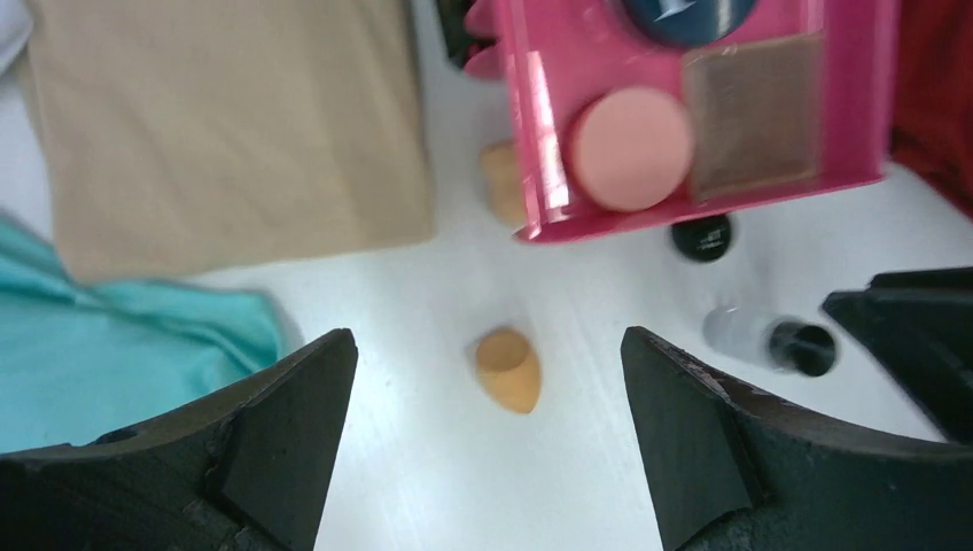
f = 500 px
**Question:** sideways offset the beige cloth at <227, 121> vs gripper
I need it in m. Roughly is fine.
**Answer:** Something like 0.16 m to the left.

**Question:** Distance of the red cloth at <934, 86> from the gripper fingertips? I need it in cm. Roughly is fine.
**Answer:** 41 cm from the fingertips.

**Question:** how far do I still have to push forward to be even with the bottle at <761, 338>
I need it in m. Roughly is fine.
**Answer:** That'd be 0.08 m.

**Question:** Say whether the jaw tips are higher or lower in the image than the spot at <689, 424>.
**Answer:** In the image, the jaw tips appear higher than the spot at <689, 424>.

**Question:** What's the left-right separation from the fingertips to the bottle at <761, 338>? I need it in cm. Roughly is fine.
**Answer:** Close to 16 cm to the right.

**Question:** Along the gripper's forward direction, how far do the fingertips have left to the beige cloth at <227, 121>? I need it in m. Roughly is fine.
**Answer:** Close to 0.19 m.

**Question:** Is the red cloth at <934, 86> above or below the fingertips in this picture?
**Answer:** The red cloth at <934, 86> appears above the fingertips in the picture.

